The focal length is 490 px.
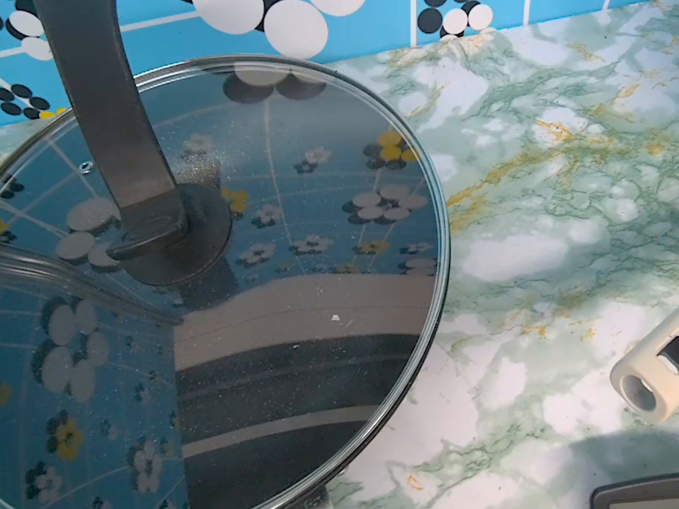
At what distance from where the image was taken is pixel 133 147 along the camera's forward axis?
0.968 ft

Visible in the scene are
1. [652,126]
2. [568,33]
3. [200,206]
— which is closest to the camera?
[200,206]

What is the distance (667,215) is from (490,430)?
8.78 inches

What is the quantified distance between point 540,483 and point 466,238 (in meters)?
0.186

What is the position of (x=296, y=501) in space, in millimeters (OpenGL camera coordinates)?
(-19, -116, -252)

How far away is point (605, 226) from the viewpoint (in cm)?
36.7

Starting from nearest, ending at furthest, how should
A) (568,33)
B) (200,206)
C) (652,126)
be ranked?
(200,206) < (652,126) < (568,33)

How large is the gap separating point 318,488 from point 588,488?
176mm

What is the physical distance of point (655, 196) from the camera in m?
0.367

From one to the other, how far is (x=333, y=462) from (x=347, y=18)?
0.389 metres

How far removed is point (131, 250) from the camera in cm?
28.2

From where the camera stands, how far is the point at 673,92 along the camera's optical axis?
41.1 centimetres

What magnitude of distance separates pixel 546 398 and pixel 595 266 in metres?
0.109

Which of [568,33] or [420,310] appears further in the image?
[568,33]

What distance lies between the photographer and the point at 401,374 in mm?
266

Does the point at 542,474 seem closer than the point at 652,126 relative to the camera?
Yes

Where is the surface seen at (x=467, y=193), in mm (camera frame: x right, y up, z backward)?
(113, 49, -414)

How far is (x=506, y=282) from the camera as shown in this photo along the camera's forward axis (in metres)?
0.367

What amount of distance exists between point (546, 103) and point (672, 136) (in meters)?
0.116

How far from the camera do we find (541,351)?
1.098 ft

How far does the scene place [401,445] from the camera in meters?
0.331

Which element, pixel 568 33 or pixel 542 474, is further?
pixel 568 33

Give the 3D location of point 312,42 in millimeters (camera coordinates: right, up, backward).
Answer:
(-18, 189, -509)
